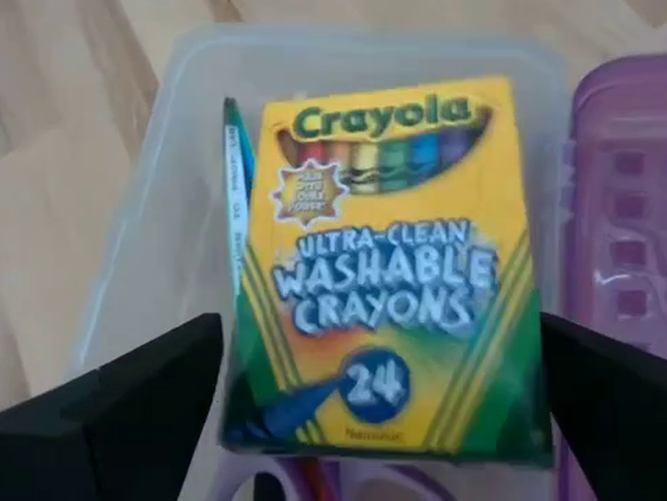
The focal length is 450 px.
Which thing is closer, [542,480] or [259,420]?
[259,420]

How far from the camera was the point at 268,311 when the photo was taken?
0.359ft

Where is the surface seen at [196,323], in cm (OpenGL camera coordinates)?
(-3.0, -1.6, -9.7)

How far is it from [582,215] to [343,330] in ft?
0.331

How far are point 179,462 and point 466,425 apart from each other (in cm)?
5.8

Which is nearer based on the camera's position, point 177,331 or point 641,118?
point 177,331

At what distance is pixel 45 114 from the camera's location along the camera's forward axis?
0.205 meters

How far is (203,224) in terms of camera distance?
0.584 ft

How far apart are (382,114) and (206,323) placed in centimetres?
7.2

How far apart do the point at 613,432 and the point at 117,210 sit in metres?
0.183

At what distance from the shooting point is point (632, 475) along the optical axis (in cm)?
7.5

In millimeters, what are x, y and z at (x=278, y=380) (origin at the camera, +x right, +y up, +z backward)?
(-13, -30, -104)

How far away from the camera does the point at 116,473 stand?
64 mm

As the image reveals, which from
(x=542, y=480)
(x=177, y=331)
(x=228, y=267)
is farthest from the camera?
(x=228, y=267)

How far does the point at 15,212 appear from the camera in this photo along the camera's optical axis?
0.192 metres

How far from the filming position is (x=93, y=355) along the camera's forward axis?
0.556 ft

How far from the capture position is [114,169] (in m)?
0.193
